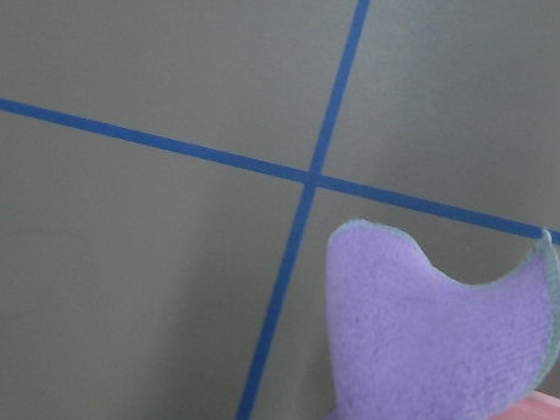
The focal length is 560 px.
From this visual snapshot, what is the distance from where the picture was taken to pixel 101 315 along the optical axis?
1.409 feet

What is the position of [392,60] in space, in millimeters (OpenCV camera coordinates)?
(93, -122, 451)

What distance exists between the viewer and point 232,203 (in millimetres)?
439

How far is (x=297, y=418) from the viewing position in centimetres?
40.6

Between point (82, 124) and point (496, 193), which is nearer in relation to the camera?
point (496, 193)

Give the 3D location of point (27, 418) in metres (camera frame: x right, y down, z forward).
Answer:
(-0.182, 0.150, 0.419)

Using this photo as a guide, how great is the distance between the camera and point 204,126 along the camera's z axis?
1.483 ft

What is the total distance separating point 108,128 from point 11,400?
0.214m

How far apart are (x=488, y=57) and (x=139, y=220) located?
1.015 feet

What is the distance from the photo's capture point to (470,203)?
0.425m

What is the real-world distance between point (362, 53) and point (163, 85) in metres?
0.165

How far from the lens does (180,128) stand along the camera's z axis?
17.83 inches

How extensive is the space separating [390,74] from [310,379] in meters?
0.248

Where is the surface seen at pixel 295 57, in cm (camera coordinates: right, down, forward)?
(1.3, -12.6, 45.8)

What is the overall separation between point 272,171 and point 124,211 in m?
0.118

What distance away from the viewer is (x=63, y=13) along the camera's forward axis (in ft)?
1.572

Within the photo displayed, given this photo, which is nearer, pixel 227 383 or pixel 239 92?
pixel 227 383

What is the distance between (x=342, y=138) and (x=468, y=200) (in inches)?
4.37

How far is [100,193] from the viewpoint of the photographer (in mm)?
447

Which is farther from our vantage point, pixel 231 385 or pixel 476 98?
pixel 476 98

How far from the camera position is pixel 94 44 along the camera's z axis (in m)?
0.472
